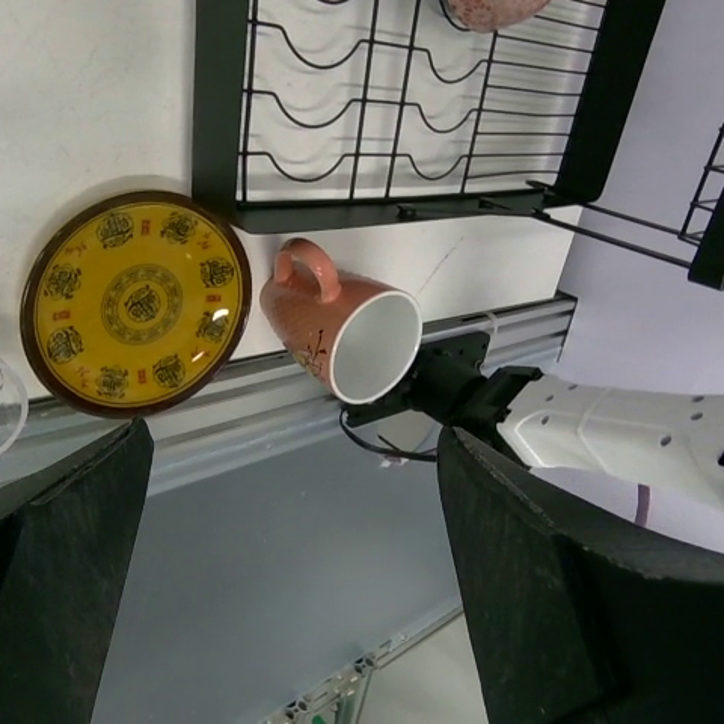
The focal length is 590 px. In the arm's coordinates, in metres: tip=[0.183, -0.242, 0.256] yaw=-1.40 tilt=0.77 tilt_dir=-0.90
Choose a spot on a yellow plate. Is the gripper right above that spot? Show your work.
Yellow plate: pixel (134, 302)
Spot straight below the gripper: (9, 213)
Error right in the image ≈ 0.058 m
Error up in the image ≈ -0.067 m
Image right, in the arm's axes = (cos(yaw), sin(yaw)) = (cos(-1.40), sin(-1.40)) = (0.170, -0.985)
Image up, in the arm's axes = (-sin(yaw), cos(yaw)) = (0.985, 0.170)
Move = error right * image right + error up * image up = 0.058 * (0.170, -0.985) + (-0.067) * (0.985, 0.170) = (-0.056, -0.069) m
Goal = tip + move = (0.183, -0.242) + (-0.056, -0.069) = (0.127, -0.311) m
Distance to move = sqrt((-0.056)^2 + (-0.069)^2) = 0.089 m
Lined up (within 0.02 m)? 0.089 >= 0.02, so no
